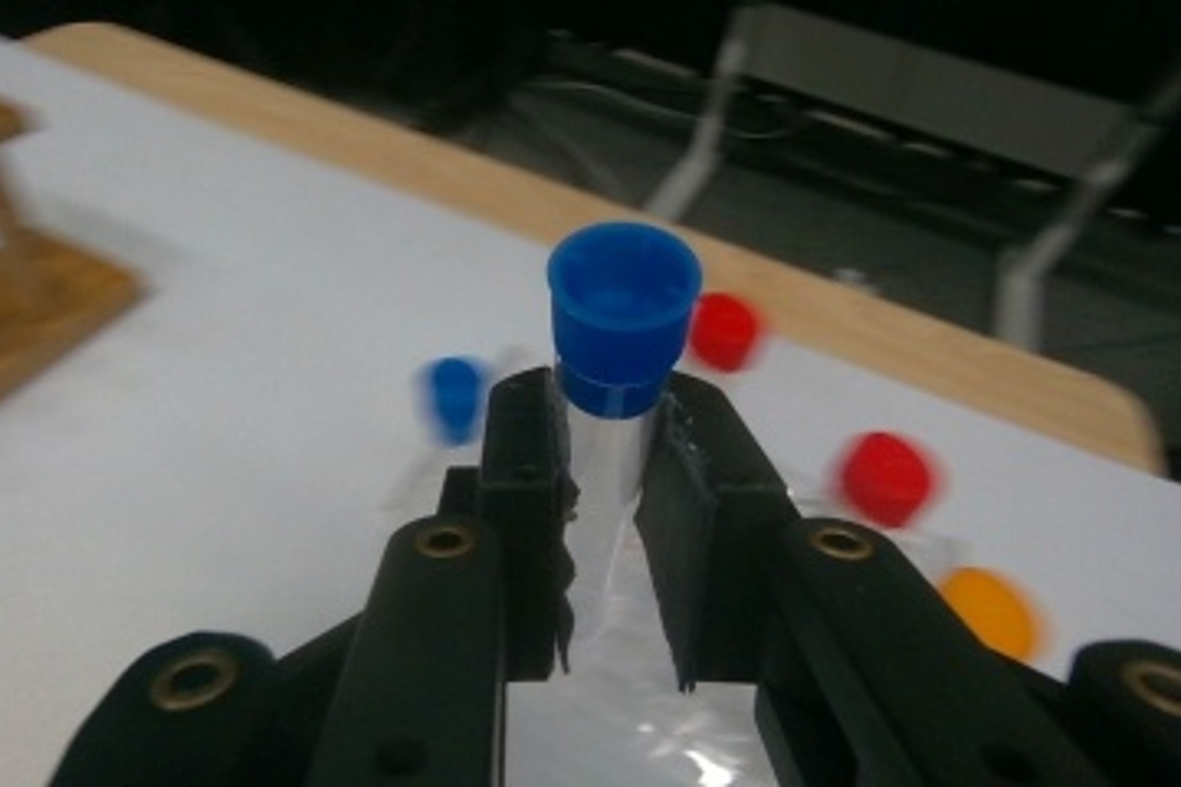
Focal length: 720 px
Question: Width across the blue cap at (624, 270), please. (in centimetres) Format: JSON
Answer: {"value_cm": 1.3}

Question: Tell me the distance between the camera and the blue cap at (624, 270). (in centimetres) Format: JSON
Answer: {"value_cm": 6.9}

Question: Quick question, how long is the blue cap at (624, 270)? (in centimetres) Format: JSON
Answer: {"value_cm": 2.1}

